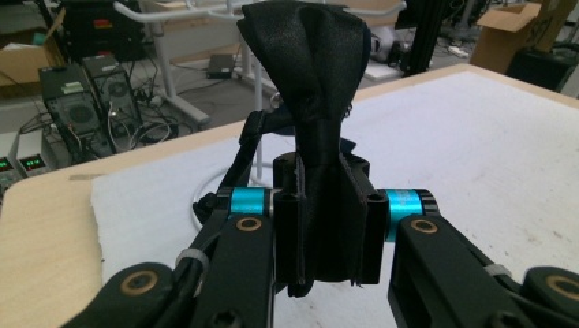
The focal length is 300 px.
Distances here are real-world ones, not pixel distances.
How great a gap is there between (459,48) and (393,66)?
1.085 metres

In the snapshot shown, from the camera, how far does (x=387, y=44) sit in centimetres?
234.5

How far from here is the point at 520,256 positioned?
0.292 m

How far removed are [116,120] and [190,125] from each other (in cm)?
37.0

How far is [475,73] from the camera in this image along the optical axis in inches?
28.48

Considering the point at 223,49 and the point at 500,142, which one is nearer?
the point at 500,142

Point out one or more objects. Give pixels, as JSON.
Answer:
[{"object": "black bow tie", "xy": [321, 103]}]

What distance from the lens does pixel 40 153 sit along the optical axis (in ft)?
3.913

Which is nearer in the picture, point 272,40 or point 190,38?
point 272,40

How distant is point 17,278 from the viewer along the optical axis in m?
0.270

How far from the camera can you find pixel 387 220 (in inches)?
2.94

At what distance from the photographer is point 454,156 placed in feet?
1.379

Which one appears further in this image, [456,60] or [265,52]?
[456,60]

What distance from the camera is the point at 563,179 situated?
1.272 feet

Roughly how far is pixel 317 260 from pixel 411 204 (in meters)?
0.030

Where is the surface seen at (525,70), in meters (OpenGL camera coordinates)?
(1.486, 0.589, -1.856)

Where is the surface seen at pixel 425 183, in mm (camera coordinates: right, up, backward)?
(171, -25, -373)

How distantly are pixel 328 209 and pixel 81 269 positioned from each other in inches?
11.34
